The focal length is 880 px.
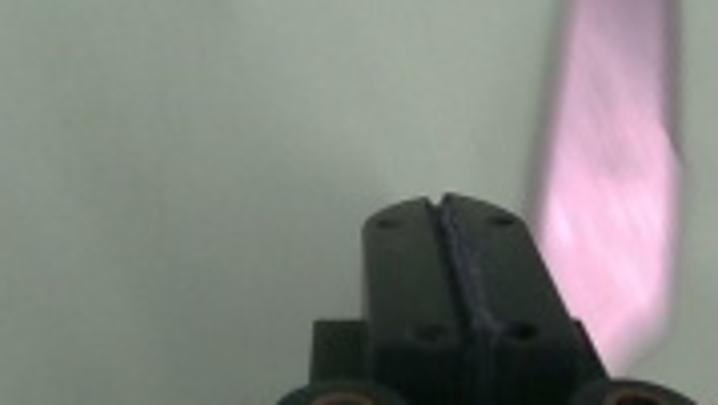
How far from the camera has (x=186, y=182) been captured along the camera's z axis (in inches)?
5.64

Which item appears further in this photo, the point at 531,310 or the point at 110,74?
the point at 110,74

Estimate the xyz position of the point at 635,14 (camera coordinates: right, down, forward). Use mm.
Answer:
(43, -29, 136)

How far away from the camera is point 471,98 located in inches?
5.42

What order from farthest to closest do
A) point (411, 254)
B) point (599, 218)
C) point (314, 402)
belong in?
point (599, 218) → point (411, 254) → point (314, 402)

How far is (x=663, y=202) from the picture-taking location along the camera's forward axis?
0.130m

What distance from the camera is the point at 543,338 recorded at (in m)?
0.077

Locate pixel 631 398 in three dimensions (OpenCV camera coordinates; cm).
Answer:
(2.3, 1.6, 7.3)

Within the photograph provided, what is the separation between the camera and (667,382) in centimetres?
12.6

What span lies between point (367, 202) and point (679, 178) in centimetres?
4.7

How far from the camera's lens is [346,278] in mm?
136

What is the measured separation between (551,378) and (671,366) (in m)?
0.058

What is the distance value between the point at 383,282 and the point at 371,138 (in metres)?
0.054

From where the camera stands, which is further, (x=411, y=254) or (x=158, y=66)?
(x=158, y=66)

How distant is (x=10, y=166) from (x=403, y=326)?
9.6 cm

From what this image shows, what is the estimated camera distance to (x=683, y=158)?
131 mm

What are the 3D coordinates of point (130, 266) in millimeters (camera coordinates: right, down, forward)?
(-37, 11, 142)

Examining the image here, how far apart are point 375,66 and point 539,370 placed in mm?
75

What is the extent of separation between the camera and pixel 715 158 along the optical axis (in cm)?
13.0

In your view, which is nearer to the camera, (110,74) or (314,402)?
(314,402)

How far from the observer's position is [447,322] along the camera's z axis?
3.19 inches

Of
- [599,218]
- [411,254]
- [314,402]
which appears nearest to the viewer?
[314,402]
